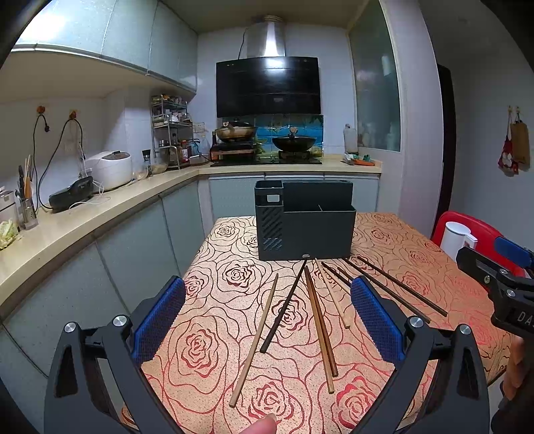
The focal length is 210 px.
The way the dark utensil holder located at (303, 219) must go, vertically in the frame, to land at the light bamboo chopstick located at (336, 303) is down.
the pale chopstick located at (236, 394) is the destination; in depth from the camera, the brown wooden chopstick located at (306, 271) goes closer
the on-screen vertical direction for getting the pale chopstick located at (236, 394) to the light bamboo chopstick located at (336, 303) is up
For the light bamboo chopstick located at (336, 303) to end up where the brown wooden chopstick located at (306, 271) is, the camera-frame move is 0.035 metres left, 0.035 metres up and 0.091 metres forward.
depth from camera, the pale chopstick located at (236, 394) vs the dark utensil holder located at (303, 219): closer
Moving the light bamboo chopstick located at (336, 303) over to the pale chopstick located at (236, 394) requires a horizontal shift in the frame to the left.
